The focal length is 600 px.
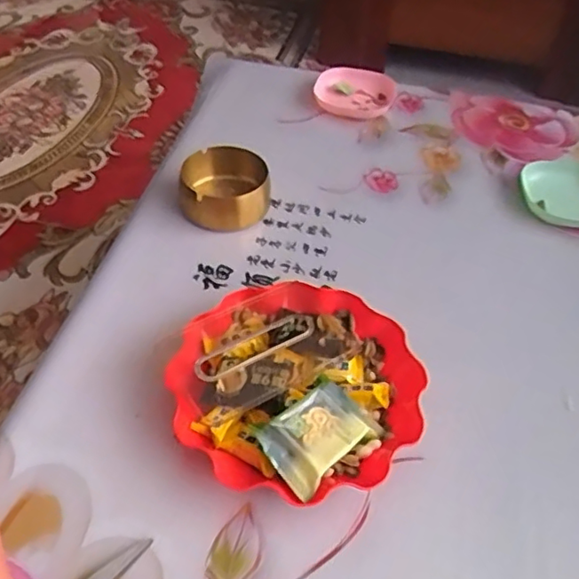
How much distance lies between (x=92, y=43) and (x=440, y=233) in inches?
61.52

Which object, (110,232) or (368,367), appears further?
(110,232)

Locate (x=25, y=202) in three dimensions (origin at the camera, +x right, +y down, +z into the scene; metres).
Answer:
(-0.611, -0.202, 1.398)

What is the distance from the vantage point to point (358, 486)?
0.505 m

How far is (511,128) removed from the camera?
0.969m

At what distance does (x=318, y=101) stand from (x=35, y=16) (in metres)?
1.534

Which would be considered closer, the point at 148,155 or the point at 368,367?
the point at 368,367

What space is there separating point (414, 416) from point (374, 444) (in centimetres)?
4.5

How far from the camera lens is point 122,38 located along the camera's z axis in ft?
6.247

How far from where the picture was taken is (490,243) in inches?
30.37

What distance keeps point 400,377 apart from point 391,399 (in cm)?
2.3

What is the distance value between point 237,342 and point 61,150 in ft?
3.818

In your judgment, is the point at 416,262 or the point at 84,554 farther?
the point at 416,262

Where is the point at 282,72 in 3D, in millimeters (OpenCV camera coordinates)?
(-12, -388, 1081)

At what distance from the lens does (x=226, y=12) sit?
6.748ft

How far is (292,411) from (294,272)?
0.220 metres

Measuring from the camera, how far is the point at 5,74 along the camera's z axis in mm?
1800

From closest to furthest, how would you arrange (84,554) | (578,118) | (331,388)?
(84,554)
(331,388)
(578,118)

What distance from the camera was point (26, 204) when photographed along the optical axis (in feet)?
4.572

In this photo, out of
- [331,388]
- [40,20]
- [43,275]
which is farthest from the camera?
[40,20]

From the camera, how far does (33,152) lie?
1526mm

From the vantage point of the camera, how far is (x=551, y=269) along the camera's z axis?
738mm

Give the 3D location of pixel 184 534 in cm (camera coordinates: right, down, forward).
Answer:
(-8.8, 20.4, 50.4)
